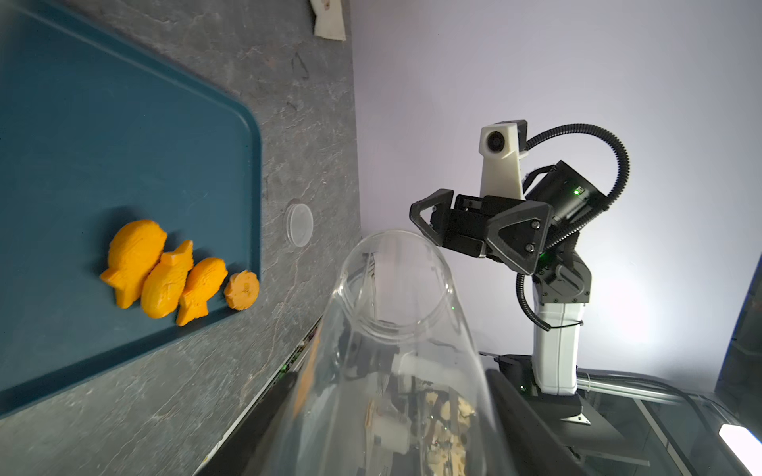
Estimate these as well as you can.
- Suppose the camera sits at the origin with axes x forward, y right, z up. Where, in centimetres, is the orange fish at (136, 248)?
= [19.2, -17.9, -1.0]
